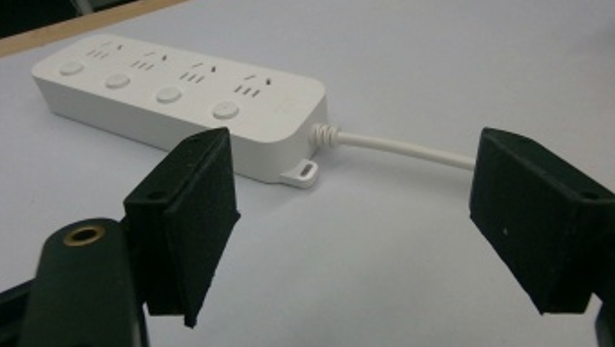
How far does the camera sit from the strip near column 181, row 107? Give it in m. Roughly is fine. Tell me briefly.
0.23 m from the camera.
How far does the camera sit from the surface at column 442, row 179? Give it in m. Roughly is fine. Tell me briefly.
0.22 m from the camera.
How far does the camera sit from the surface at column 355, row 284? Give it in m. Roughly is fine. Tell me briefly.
0.18 m from the camera.
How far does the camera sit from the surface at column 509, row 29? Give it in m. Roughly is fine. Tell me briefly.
0.35 m from the camera.
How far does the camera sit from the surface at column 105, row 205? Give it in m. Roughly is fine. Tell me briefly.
0.22 m from the camera.
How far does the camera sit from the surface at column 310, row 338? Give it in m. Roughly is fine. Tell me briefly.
0.16 m from the camera.
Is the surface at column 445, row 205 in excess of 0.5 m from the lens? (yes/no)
no
